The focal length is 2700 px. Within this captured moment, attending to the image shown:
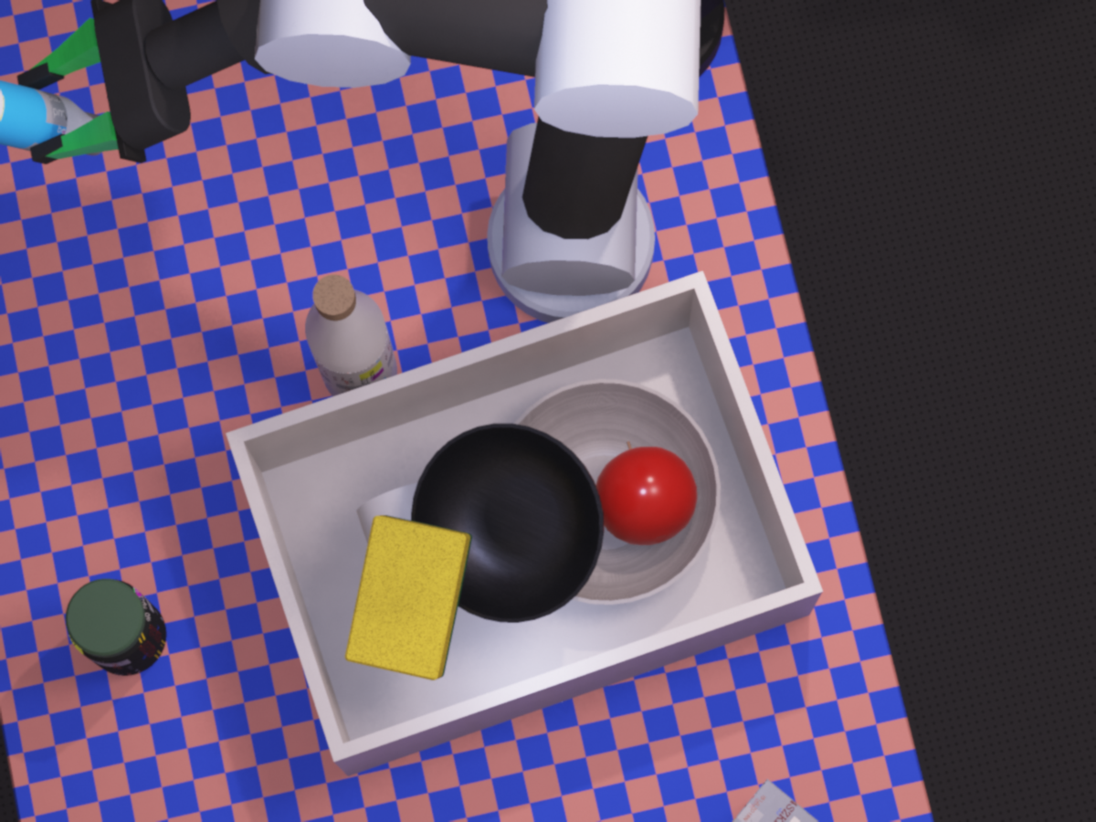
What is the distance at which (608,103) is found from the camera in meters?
1.665

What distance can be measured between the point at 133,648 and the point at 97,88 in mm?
486

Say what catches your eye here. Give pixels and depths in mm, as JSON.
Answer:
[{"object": "bottle", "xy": [36, 116], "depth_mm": 1877}, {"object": "bowl", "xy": [514, 519], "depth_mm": 2031}]

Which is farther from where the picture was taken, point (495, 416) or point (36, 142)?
point (495, 416)

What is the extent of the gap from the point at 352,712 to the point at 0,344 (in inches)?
16.25

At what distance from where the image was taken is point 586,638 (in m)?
2.100

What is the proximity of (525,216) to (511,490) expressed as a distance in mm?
207

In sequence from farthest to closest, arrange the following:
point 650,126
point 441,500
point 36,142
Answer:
point 441,500 > point 36,142 > point 650,126

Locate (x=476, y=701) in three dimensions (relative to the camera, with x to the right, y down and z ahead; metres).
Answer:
(-0.052, 0.213, 1.974)

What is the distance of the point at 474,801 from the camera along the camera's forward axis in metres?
2.077

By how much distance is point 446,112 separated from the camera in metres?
2.201

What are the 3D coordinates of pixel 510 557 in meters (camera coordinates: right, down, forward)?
(-0.029, 0.111, 2.035)

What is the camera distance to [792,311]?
7.085ft

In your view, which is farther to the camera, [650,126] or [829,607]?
[829,607]

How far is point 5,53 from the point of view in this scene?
2217mm

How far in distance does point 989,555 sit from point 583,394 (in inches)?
32.04

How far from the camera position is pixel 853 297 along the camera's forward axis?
2.838m

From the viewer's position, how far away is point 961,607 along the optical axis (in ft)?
9.068
